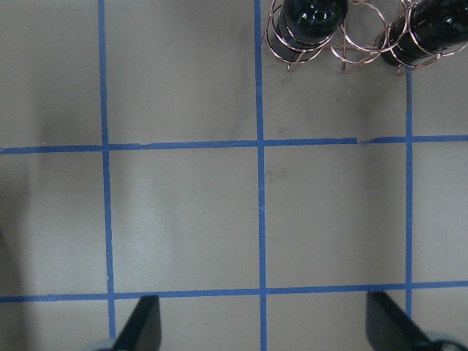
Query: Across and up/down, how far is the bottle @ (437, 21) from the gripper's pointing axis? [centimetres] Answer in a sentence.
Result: Aligning the claw with the bottle @ (437, 21) in the gripper's own frame takes 21.5cm to the right and 21.1cm up.
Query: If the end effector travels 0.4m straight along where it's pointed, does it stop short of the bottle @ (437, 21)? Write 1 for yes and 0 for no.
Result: 0
